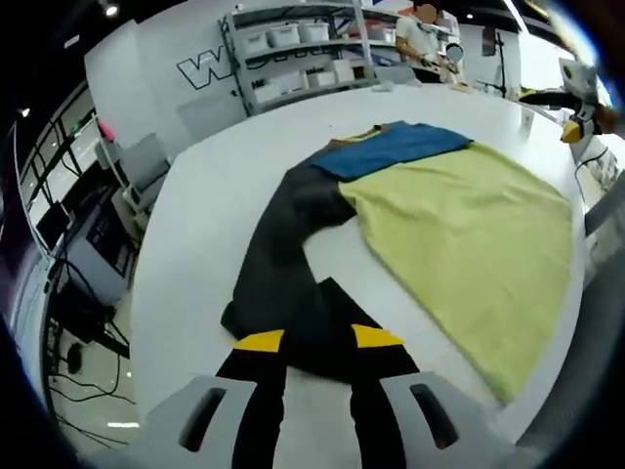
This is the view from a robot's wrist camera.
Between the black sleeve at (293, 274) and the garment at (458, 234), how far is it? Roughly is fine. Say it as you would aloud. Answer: sixteen centimetres
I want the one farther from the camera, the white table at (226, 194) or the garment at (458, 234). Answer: the white table
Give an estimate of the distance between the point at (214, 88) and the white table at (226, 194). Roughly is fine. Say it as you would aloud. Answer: two hundred forty-five centimetres
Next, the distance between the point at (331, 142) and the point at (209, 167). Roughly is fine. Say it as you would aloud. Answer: thirty-two centimetres
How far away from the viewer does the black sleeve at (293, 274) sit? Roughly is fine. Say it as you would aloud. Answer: eighteen centimetres
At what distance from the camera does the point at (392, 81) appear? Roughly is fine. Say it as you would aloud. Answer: one hundred nine centimetres
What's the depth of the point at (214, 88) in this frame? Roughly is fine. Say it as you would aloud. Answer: one hundred seventy-nine centimetres
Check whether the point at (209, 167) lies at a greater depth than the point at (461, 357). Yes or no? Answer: yes
